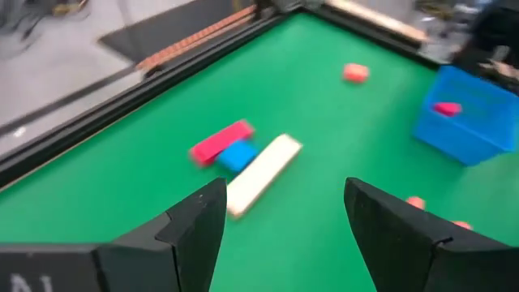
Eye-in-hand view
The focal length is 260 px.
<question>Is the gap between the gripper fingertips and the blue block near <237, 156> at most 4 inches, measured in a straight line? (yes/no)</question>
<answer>No</answer>
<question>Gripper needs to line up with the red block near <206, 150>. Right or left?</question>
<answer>left</answer>
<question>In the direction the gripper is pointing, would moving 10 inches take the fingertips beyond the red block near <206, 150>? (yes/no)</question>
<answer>Yes</answer>
